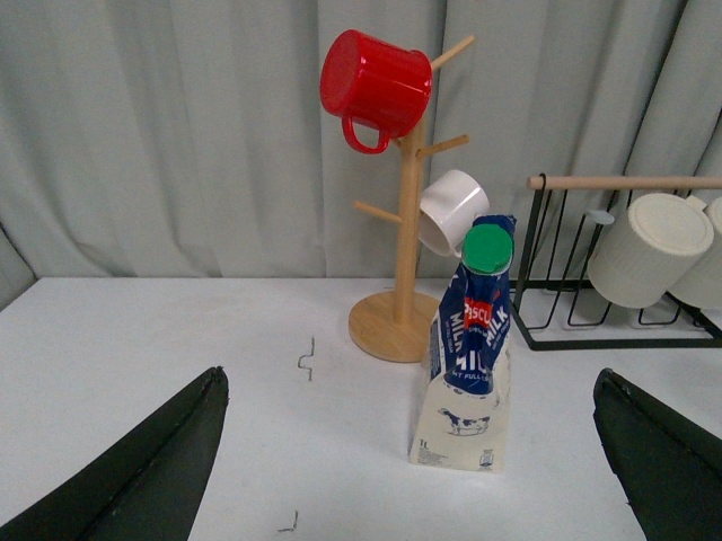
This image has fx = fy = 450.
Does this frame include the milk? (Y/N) Y
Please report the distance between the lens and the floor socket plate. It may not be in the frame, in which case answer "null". null
